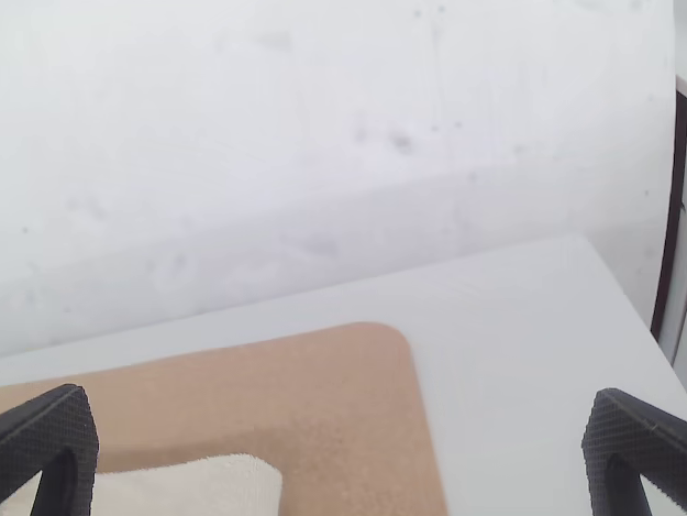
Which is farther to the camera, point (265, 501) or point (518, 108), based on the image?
point (518, 108)

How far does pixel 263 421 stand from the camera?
1.343ft

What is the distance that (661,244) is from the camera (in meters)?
0.868

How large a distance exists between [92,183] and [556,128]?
61.5 centimetres

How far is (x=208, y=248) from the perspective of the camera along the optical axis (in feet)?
2.656

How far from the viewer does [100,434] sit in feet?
1.392

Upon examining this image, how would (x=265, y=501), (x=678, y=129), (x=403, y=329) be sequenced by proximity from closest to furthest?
(x=265, y=501) < (x=403, y=329) < (x=678, y=129)

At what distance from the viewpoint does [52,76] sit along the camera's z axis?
640 mm

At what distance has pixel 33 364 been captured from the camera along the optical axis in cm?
51.6

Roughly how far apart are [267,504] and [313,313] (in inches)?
8.08

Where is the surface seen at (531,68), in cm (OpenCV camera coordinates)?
(23.4, -23.9, 69.2)

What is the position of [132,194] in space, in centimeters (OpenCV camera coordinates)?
(-27.7, -8.5, 75.0)

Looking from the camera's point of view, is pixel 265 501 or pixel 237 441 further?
pixel 237 441

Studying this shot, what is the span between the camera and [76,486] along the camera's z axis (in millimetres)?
87

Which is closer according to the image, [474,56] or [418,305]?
[418,305]

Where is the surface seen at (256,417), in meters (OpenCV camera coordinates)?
(-0.062, 0.113, 0.414)

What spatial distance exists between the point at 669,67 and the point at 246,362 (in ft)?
2.243

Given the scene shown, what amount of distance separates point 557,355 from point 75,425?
37.7cm

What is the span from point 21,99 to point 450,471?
2.169 ft

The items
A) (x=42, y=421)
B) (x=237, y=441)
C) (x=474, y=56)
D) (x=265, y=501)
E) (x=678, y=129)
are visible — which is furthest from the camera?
(x=678, y=129)

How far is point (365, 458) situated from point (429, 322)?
0.133 metres

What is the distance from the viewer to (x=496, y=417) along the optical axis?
37.7 centimetres

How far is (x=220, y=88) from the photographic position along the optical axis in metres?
0.682
